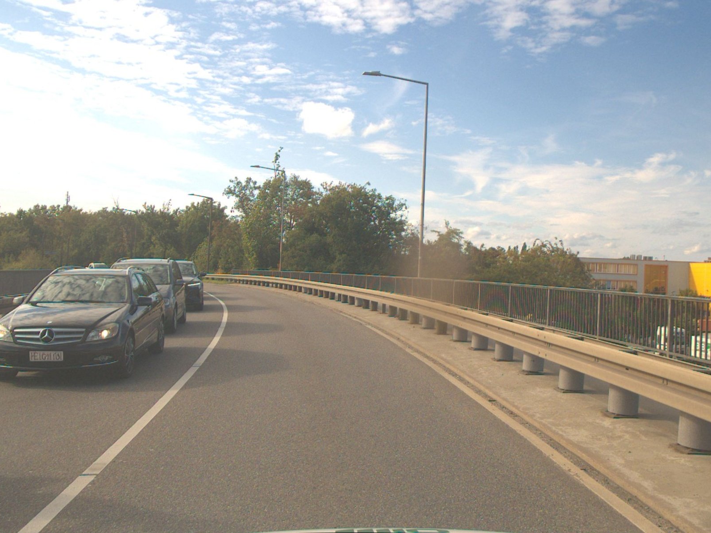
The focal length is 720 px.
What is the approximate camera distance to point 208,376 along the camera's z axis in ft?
32.4

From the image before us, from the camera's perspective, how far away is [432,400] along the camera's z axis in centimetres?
812

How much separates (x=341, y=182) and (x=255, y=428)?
208 ft

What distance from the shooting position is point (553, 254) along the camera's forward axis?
6874 centimetres

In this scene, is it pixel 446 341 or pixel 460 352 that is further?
pixel 446 341

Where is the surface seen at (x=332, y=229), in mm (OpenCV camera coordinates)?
(-1867, -2796, 57549)

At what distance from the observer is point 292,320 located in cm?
1969

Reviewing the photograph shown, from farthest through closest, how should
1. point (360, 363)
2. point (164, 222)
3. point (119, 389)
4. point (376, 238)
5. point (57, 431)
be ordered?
point (164, 222), point (376, 238), point (360, 363), point (119, 389), point (57, 431)

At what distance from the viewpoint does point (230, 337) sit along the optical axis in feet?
49.6

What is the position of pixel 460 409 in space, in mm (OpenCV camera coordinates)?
(1109, 1451, 7621)

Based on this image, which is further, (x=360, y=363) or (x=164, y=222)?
(x=164, y=222)

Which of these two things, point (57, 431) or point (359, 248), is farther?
point (359, 248)

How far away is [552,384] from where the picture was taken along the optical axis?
28.4 ft

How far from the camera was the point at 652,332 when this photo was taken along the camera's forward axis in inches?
474

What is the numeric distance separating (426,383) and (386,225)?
49002mm

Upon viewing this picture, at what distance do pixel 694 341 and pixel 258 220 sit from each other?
54.7m

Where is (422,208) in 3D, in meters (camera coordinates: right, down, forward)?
(2.68, -2.20, 28.61)

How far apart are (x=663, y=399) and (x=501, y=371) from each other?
4134mm

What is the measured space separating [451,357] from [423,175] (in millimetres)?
17858

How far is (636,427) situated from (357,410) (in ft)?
8.99

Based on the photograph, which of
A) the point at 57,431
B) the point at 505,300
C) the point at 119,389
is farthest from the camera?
the point at 505,300

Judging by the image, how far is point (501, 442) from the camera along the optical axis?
6.26m

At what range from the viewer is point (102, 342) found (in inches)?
366
